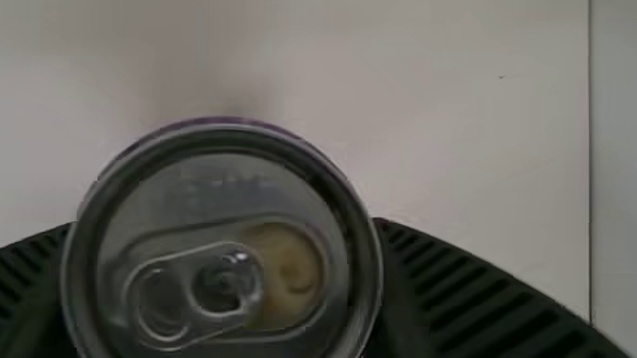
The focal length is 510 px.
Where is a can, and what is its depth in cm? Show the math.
Location: (221, 270)
Edges: (78, 214), (366, 342)
Size in pixels = sqrt((366 - 78)^2 + (342 - 214)^2) = 315 px
Real size: about 5.4 cm
Distance = focal length * real size / size in pixels = 510 * 5.4 / 315 = 8.7 cm
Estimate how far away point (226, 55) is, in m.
0.23
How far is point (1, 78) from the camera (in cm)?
22.4
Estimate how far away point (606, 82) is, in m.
0.24
